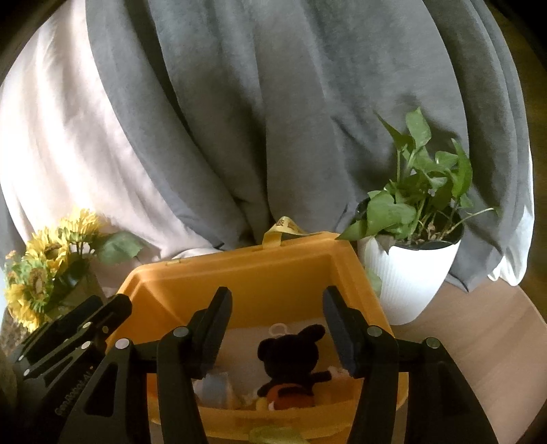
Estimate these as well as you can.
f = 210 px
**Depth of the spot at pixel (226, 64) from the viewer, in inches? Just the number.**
8.5

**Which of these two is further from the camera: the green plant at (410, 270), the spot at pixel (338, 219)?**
spot at pixel (338, 219)

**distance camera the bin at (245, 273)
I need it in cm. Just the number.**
24.0

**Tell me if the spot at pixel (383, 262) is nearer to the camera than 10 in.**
yes

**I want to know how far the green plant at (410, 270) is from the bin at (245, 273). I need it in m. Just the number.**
0.180

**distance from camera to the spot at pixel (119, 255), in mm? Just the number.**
283

